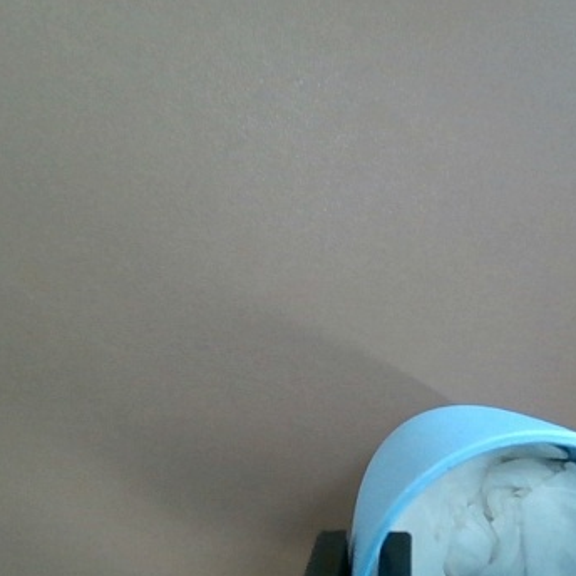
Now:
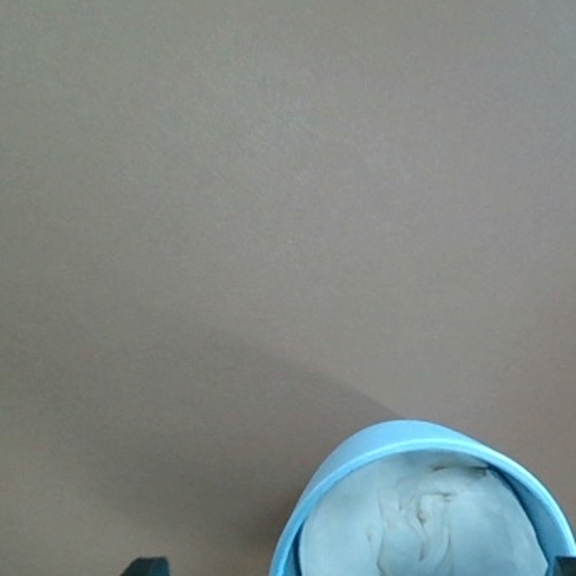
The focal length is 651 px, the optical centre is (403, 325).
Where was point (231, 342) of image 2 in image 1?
[265, 319]
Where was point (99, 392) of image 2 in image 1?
[124, 374]
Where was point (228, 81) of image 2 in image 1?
[259, 35]
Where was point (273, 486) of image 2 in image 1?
[311, 475]
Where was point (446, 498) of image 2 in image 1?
[516, 492]
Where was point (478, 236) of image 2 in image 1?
[532, 203]
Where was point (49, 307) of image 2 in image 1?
[69, 282]
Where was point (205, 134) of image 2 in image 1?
[234, 94]
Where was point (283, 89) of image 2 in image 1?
[319, 43]
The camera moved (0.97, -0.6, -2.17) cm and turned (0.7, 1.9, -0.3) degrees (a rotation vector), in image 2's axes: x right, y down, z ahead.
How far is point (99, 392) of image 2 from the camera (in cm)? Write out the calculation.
Same point in image 1: (124, 374)
Lens distortion: small
Corrected for the turn = (124, 374) rotated by (-0.7, -1.9, 0.3) degrees = (97, 381)
Disparity in y = 381 - 392 = -11 px
Pixels from centre = 381 - 325 = 56 px
Depth = (focal length * move down - pixels from centre * move ahead) / disparity = (651 * (-0.6) - 56 * (-2.17)) / (-11) = (-390.6 - (-121.52)) / (-11) = -269.08 / (-11) = 24.5 cm
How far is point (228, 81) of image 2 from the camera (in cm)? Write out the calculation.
Same point in image 1: (259, 35)
Lens distortion: small
Corrected for the turn = (259, 35) rotated by (-0.7, -1.9, 0.3) degrees = (239, 41)
Disparity in y = 41 - 81 = -40 px
Pixels from centre = 41 - 325 = -284 px
Depth = (focal length * move down - pixels from centre * move ahead) / disparity = (651 * (-0.6) - (-284) * (-2.17)) / (-40) = (-390.6 - 616.28) / (-40) = -1006.88 / (-40) = 25.2 cm
